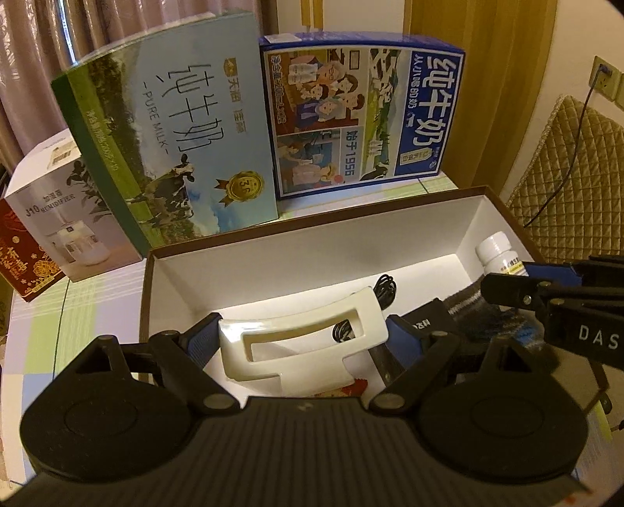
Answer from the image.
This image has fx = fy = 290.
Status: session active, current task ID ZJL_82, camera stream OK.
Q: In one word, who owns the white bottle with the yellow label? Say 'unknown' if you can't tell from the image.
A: Unknown
Q: Find the depth of the spot at (380, 334). Report lengths in cm.
A: 13.6 cm, roughly.
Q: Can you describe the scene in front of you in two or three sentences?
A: An open white box with a brown rim sits on a table with a pastel checked covering, holding a black cable, a white bottle with a yellow label and some dark items. My black gripper is in front of it, with a cream-colored handle-like object between its fingers. Behind the box stand several cartons, including a green and light blue one marked 'PURE MILK' and a dark blue one, with a curtain and a quilted chair back in the background.
Q: Need depth of the spot at (406, 291) from the camera. Report lengths in cm.
A: The camera is 32.2 cm from the spot at (406, 291).
Q: How far away from the viewer does the spot at (417, 180) sit (cm)?
A: Roughly 45.4 cm from the viewpoint.
Q: How far does the open box at (312, 250) lie from the point of view of this shot (cm)?
A: Estimated at 27.0 cm.
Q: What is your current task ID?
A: My current task ID is ZJL_82.
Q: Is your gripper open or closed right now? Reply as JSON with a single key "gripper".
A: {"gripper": "open"}
